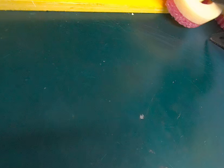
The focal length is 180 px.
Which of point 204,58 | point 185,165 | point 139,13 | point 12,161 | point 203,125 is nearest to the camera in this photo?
point 12,161

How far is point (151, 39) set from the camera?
0.262 meters

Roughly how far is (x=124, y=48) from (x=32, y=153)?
0.483 ft

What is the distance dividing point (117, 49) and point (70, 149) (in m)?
0.121

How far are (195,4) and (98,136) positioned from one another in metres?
0.217

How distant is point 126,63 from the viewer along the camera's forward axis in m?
0.230

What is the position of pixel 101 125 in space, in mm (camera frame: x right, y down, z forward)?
(-9, 40, 186)

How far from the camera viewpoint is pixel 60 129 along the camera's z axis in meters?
0.173

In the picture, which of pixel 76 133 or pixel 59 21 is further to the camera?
pixel 59 21

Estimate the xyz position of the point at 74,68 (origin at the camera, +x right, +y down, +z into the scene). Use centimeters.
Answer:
(-3.6, -1.3, 20.3)

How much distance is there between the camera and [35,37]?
20.2 centimetres

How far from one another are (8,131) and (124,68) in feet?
0.413

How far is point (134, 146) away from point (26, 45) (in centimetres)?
13.8

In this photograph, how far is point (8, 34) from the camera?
19.5 cm

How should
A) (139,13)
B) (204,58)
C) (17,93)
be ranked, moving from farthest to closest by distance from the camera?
(204,58) > (139,13) > (17,93)

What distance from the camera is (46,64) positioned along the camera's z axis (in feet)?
0.638

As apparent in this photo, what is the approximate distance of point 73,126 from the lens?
7.00 inches

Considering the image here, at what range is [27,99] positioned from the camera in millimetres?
175

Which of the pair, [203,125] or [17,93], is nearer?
[17,93]

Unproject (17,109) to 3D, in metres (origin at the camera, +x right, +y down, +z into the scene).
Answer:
(-0.075, 0.021, 0.170)

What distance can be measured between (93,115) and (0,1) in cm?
12.3

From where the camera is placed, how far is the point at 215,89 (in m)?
0.276

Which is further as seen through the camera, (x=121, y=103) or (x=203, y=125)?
(x=203, y=125)
